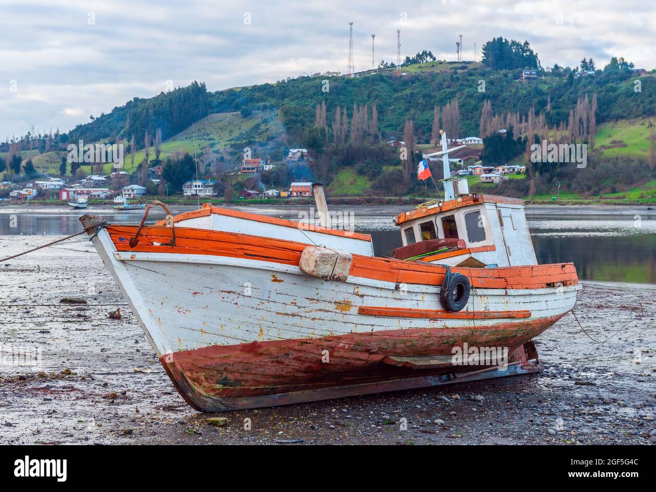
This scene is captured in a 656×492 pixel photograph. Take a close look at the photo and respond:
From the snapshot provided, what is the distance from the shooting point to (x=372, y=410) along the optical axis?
9.68 m

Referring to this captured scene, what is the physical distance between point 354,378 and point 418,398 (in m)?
1.20

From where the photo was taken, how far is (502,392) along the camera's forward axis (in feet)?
36.3

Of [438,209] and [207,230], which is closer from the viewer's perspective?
[207,230]

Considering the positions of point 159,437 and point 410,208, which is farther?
point 410,208

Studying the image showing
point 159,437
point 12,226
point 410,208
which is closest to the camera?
point 159,437

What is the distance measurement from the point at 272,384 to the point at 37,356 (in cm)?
517

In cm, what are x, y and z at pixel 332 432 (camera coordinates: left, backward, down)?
(-5, -858, 239)

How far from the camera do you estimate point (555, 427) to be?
9.04 m

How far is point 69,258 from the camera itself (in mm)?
32310

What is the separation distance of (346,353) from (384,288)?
1.06 metres

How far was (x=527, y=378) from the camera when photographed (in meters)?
12.1

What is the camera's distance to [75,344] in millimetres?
13127

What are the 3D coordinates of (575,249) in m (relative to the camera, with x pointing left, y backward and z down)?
(-13.43, -36.41, 0.18)

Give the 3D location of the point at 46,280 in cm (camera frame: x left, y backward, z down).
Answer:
(968, -2299, 119)

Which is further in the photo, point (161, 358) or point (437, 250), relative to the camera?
point (437, 250)

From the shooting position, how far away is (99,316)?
16.4m

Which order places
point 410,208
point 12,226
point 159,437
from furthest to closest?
1. point 410,208
2. point 12,226
3. point 159,437

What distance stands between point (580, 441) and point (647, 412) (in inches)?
77.1

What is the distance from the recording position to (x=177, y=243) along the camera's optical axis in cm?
807

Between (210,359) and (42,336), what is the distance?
22.1 ft

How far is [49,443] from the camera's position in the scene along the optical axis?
301 inches

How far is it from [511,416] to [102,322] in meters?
9.97
